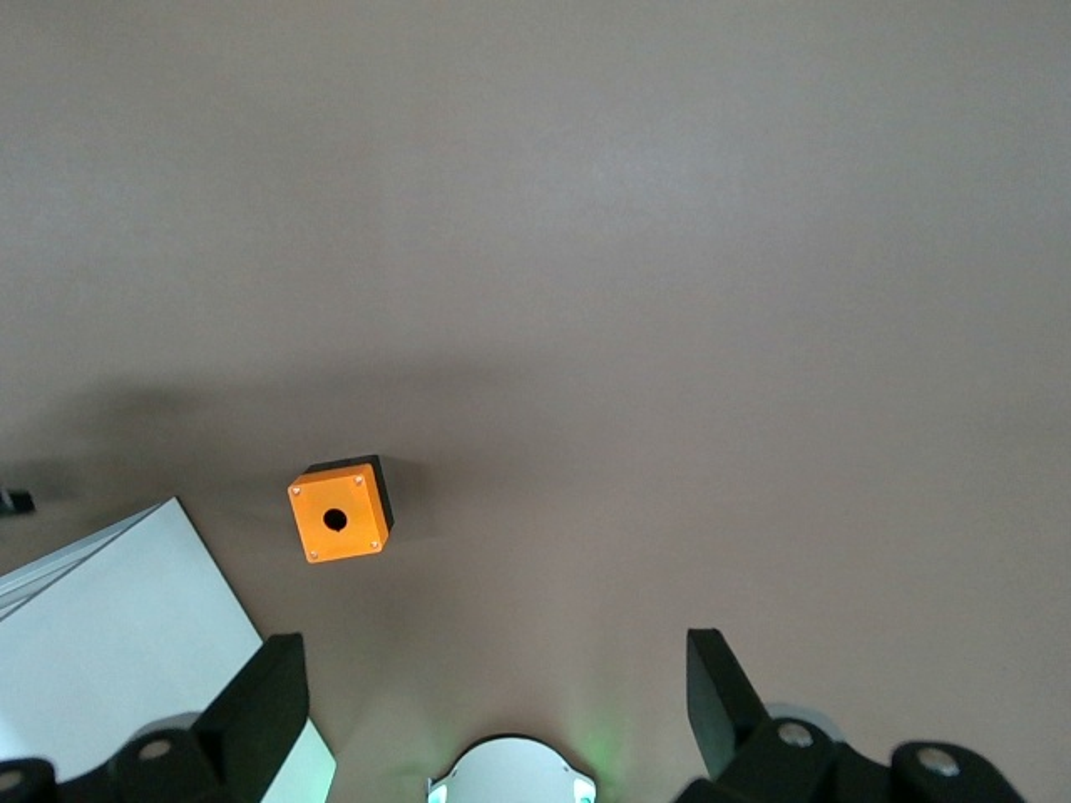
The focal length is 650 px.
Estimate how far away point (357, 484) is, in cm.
58.6
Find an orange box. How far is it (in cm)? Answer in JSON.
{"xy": [340, 501], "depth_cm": 58.9}
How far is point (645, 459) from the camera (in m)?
0.651
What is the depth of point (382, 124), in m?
0.574
